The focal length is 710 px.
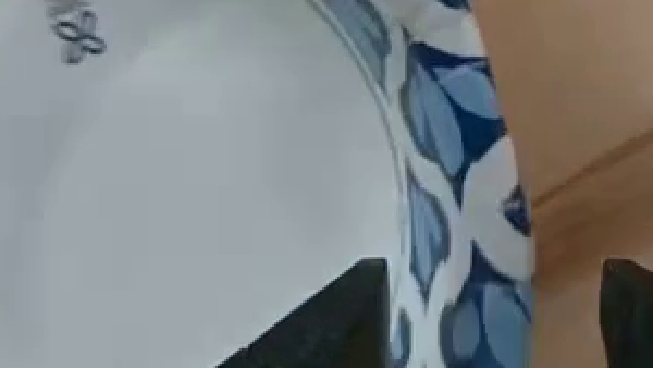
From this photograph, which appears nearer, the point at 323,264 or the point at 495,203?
the point at 495,203

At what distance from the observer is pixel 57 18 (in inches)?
6.10

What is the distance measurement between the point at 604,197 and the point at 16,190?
0.126 metres

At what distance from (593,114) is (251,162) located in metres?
0.072

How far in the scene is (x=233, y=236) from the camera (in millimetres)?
154

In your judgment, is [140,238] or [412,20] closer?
[412,20]

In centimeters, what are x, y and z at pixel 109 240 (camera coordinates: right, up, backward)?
(-4.6, -1.2, -16.1)

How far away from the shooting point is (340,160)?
0.471ft

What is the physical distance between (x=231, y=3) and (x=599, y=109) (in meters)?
0.078

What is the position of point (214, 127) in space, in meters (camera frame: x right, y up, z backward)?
(-0.023, 0.012, -0.152)

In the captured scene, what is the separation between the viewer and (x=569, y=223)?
0.475 ft

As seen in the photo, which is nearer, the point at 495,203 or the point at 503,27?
the point at 495,203

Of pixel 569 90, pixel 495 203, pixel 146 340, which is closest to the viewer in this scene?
pixel 495 203

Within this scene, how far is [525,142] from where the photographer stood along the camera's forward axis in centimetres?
14.5

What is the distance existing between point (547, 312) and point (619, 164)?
3.6cm

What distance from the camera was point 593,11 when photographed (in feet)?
0.446

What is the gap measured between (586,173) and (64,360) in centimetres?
12.0

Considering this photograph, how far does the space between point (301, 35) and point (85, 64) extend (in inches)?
1.90

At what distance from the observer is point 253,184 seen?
15.1 centimetres

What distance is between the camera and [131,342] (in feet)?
0.529

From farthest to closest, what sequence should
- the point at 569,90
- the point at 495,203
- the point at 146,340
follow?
the point at 146,340 > the point at 569,90 > the point at 495,203

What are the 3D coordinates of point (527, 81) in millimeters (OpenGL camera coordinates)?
(42, 21, -142)

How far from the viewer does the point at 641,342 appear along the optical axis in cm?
8.4
